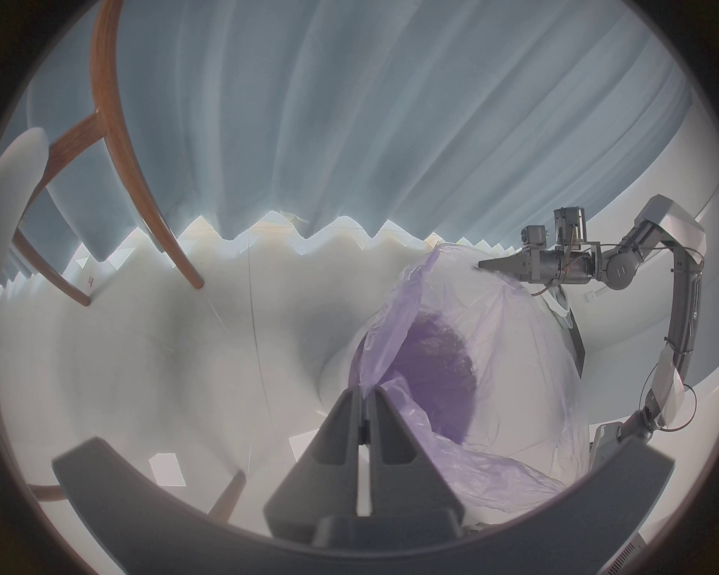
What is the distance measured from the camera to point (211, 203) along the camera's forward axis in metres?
0.288

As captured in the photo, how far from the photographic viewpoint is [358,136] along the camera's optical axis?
1.001 ft

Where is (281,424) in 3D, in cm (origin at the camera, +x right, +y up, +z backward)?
(-15.4, -26.4, -31.1)

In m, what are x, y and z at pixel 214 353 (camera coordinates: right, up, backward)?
(-0.294, -0.130, -0.320)

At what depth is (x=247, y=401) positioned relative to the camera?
0.307 metres

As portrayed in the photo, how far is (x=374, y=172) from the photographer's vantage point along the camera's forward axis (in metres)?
0.437

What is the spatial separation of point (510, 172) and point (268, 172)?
0.685 m

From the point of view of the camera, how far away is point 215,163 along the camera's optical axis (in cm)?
22.3

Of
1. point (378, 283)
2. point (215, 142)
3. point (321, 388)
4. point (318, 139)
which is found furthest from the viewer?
point (378, 283)

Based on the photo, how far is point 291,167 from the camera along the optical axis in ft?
1.147

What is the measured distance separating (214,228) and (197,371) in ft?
1.038

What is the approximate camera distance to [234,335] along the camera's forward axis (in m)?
0.354

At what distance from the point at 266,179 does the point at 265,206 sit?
87 millimetres

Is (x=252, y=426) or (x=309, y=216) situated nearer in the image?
(x=252, y=426)

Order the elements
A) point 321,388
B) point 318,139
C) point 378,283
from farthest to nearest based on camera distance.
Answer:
point 378,283, point 321,388, point 318,139

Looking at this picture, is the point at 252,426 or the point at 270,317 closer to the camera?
the point at 252,426

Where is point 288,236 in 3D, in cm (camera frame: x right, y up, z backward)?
(-20.3, 14.5, -51.6)

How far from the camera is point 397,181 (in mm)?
428

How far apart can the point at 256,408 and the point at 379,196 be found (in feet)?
1.838

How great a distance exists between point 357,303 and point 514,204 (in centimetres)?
76.8

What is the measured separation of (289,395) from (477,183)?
704mm

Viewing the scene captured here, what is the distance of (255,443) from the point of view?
27.2cm
